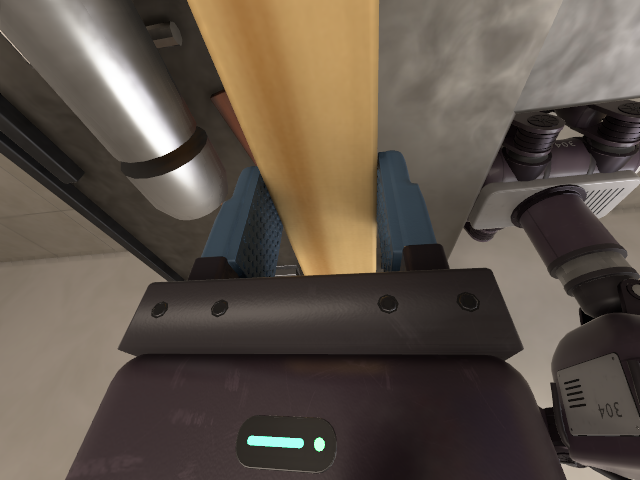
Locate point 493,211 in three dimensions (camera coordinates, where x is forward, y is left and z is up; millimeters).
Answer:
(854, -569, 93)

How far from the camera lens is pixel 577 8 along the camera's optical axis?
30.9 cm

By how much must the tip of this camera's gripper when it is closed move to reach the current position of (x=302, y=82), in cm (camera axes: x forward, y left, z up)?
(-4.7, 0.8, 2.5)

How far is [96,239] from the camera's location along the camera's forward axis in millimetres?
1988

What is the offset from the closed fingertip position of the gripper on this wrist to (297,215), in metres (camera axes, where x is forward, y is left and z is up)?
(0.002, 0.013, -0.012)

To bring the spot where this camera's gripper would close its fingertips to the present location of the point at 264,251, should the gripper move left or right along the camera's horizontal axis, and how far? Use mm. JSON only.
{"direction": "left", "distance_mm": 26}

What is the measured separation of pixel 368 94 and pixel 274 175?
1.92 inches

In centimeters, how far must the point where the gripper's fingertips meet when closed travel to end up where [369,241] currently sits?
4.0

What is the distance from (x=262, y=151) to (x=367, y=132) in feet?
0.134

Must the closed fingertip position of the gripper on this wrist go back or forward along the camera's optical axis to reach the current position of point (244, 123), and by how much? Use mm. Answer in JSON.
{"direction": "back", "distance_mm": 36}

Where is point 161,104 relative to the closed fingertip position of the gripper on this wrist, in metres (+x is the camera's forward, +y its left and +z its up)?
(0.154, 0.174, 0.123)

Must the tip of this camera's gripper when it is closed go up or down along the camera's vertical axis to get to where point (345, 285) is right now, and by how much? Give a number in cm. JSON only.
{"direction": "down", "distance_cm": 3.6}

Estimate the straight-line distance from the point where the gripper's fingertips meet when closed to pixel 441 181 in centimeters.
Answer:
46.8

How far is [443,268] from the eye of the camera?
0.071 m

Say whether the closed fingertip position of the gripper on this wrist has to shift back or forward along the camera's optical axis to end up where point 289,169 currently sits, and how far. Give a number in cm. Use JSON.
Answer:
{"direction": "back", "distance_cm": 2.0}

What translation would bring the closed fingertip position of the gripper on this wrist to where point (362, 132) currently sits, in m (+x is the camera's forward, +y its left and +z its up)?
(-0.035, -0.013, 0.014)

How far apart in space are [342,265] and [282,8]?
128 mm

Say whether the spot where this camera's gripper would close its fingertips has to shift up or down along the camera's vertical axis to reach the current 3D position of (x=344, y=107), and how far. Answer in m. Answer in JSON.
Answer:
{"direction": "up", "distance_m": 0.020}

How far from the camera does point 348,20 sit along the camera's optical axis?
6.9cm

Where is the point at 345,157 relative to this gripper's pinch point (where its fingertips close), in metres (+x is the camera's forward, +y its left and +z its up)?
(-0.026, -0.008, 0.008)
